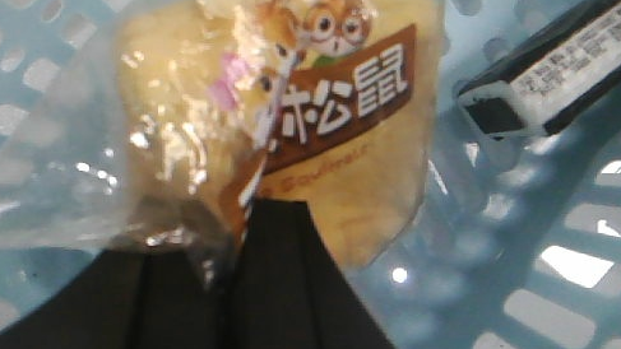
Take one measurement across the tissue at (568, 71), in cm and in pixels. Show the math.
Real size ≈ 3.3 cm
Opposite edges: (539, 30), (592, 104)
Apparent size = √((592 - 539)² + (104 - 30)²) = 91 px
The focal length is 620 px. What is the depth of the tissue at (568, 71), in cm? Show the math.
Distance = focal length × real size / apparent size = 620 × 3.3 / 91 = 22.5 cm
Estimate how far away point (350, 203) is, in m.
0.142
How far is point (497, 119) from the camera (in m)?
0.227
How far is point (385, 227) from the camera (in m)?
0.152
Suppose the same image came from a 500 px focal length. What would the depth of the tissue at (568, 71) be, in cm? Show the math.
Distance = focal length × real size / apparent size = 500 × 3.3 / 91 = 18.1 cm
